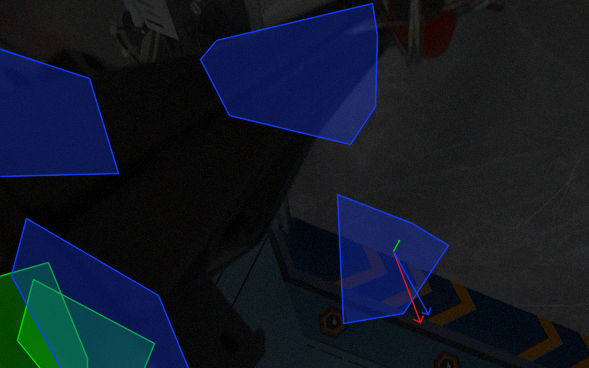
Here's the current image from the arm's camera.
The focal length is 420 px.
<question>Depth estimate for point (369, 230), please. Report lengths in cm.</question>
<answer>Around 59.8cm.</answer>
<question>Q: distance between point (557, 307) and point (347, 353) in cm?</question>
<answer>Around 32.6cm.</answer>
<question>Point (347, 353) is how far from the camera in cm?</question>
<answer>Around 64.2cm.</answer>
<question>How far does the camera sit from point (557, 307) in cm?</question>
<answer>Around 52.4cm.</answer>
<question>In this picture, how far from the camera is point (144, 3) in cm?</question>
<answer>Around 45.6cm.</answer>
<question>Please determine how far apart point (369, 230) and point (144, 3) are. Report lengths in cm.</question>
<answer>Around 34.2cm.</answer>
